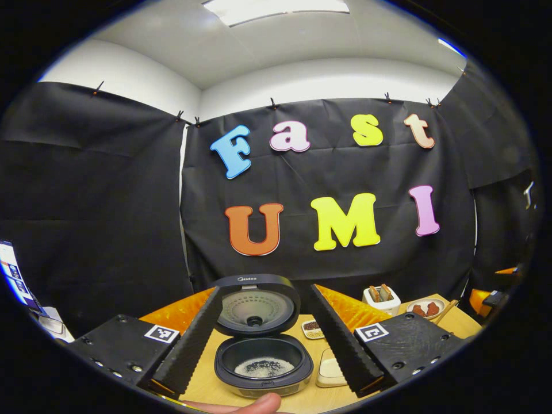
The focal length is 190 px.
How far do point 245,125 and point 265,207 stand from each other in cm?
59.8

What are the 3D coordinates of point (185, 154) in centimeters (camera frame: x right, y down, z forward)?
(-58.1, -38.3, 104.1)

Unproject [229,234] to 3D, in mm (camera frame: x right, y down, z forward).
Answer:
(-243, 164, 938)

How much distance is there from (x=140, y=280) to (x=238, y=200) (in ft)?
2.35

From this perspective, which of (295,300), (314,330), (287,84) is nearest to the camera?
(295,300)

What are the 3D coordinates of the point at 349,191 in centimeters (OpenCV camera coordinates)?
(35.6, -8.3, 83.4)

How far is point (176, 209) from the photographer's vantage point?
0.95 m

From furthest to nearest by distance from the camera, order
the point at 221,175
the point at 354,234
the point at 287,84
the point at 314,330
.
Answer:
the point at 287,84
the point at 221,175
the point at 354,234
the point at 314,330

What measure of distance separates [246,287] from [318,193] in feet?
2.18

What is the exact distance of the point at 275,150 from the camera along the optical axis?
3.127 ft

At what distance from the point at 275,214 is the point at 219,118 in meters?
0.82

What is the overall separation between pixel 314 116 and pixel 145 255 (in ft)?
4.14

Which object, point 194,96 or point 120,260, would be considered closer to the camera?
point 120,260

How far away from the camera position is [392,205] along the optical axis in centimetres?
77.4

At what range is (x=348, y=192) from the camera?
83.4cm

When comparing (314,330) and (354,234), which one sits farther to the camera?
(354,234)

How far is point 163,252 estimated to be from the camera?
32.49 inches

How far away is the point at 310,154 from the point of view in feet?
2.98

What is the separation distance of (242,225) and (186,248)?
0.41 meters

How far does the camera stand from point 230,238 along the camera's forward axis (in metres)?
0.94

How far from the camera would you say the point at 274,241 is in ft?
2.89

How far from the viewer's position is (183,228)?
0.99m

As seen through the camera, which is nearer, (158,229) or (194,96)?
(158,229)
